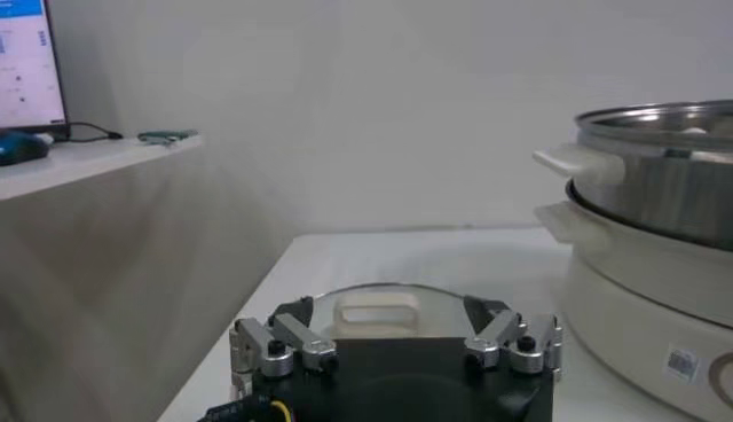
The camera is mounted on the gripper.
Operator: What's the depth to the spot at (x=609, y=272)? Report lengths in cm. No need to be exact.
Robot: 32 cm
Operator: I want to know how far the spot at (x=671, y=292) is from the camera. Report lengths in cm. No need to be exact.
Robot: 28 cm
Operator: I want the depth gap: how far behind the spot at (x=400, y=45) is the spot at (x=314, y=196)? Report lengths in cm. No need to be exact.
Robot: 10 cm
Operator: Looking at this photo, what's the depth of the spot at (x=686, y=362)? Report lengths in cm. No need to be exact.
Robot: 28 cm
